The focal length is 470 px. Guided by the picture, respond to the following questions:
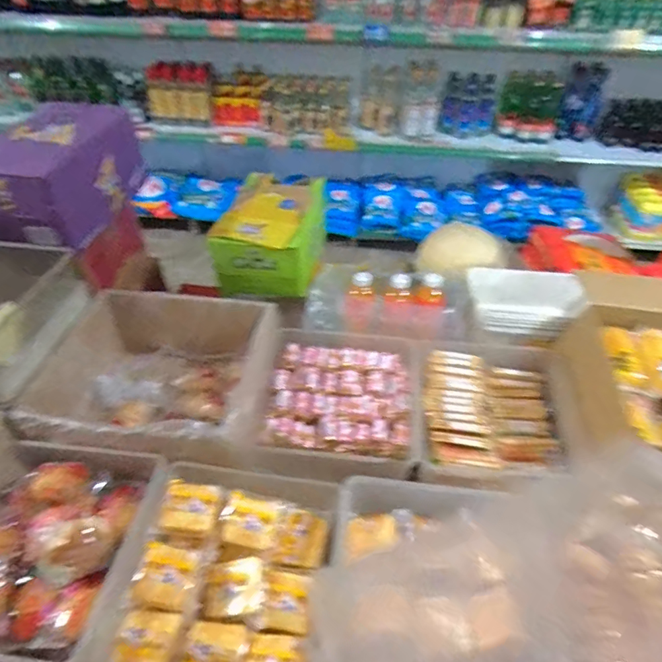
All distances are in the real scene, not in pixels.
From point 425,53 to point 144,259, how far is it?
1.435m

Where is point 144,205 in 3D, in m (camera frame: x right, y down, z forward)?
(-0.868, -0.585, 2.185)

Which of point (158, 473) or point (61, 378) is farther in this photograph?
point (61, 378)

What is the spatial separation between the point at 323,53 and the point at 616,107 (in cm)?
123.9

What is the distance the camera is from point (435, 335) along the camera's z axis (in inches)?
39.71

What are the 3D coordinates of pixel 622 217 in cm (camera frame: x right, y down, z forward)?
(141.6, -55.4, 228.6)

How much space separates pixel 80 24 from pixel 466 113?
1556mm

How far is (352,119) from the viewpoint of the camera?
2.113 m

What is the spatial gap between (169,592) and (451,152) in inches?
83.40

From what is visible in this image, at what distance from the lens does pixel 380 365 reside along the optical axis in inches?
38.10

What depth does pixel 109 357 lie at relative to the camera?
1.021m

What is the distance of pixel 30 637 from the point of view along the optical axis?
0.640 meters

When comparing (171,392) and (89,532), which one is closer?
(89,532)

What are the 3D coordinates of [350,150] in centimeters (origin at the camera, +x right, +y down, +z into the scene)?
(9.2, -85.1, 221.3)

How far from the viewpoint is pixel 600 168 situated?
7.039 ft

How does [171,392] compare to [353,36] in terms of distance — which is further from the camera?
[353,36]

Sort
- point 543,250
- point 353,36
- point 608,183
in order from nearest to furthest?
point 543,250 < point 353,36 < point 608,183

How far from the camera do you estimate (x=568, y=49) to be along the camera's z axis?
1853 mm

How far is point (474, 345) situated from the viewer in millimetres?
1034

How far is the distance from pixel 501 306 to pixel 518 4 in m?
1.398

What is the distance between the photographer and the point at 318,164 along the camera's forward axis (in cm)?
223.3

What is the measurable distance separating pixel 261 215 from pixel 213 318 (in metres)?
0.379

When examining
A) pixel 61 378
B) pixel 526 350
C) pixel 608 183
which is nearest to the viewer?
pixel 61 378
